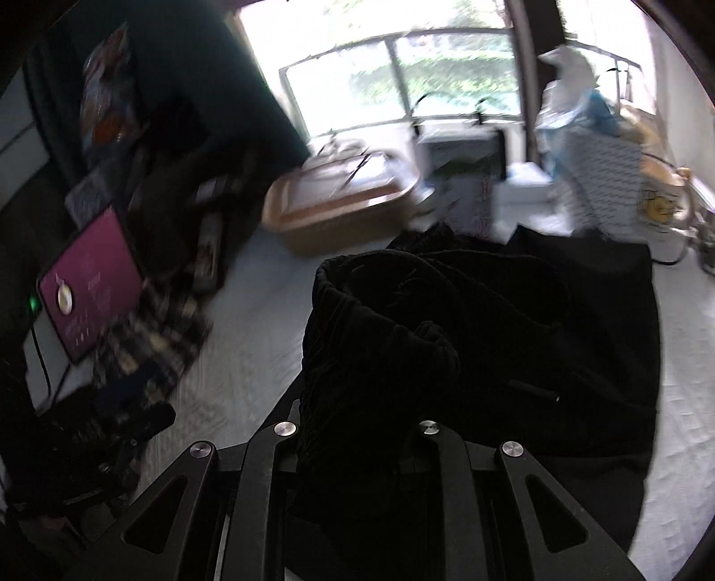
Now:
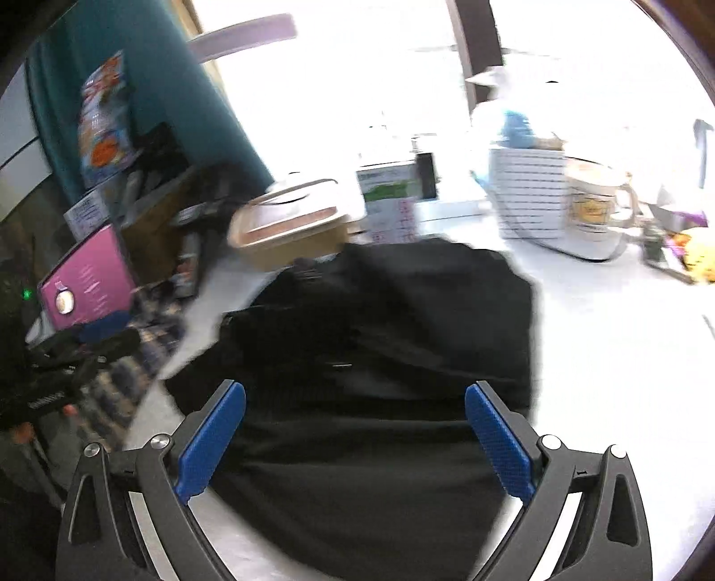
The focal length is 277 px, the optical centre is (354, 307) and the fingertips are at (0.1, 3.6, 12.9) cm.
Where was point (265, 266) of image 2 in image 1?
[304, 252]
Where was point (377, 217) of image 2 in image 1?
[447, 198]
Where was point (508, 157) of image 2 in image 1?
[593, 144]
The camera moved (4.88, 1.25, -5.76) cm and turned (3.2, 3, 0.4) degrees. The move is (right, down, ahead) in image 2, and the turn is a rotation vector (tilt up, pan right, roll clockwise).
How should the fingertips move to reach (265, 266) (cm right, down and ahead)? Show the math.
In image 1: (304, 252)
Lens distortion: too large to triangulate
Estimated depth ≈ 34.6 cm
Right of the camera ≈ -11.7 cm
Down from the camera ≈ -5.4 cm
Offset = (right, down, depth) - fingertips = (-11.7, -5.4, 34.6) - (0.1, 3.6, 12.9) = (-11.8, -9.0, 21.7) cm
If I closed now, would that point be between the fingertips? no
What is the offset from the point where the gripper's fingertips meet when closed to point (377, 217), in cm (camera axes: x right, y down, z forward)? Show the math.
In image 1: (447, 198)
Lens distortion: too large to triangulate
Estimated depth ≈ 30.0 cm
Right of the camera ≈ 2.5 cm
Down from the camera ≈ -10.1 cm
Offset = (right, down, depth) - fingertips = (2.5, -10.1, 30.0) - (0.1, 3.6, 12.9) = (2.4, -13.7, 17.1) cm
If I closed now, would that point be between the fingertips? no
